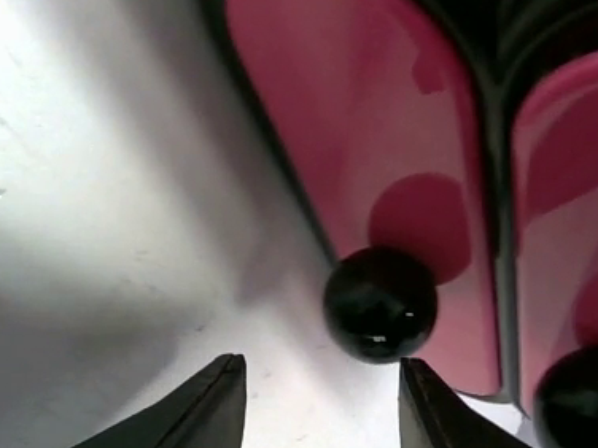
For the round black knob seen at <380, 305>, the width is one inch.
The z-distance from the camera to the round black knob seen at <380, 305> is five inches.
